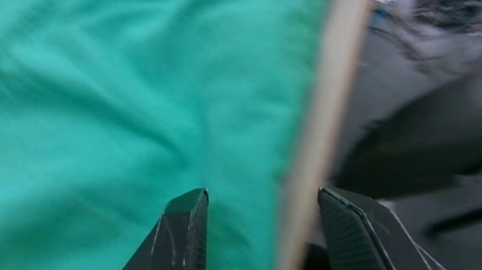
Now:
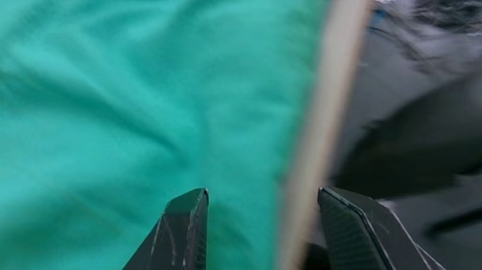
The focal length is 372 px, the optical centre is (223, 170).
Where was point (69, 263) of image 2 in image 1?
moved
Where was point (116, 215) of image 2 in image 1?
moved
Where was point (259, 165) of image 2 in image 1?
moved
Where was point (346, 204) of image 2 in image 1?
on the gripper
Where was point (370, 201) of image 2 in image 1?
on the gripper
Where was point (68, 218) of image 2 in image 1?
moved
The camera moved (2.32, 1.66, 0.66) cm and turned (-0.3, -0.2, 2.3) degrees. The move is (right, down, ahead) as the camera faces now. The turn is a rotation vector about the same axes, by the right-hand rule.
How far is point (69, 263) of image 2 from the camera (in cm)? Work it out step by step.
Same point in image 1: it moved, so can't triangulate
Depth ≈ 9.9 cm
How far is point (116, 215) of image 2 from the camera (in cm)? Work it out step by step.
Same point in image 1: it moved, so can't triangulate
Depth ≈ 10.5 cm
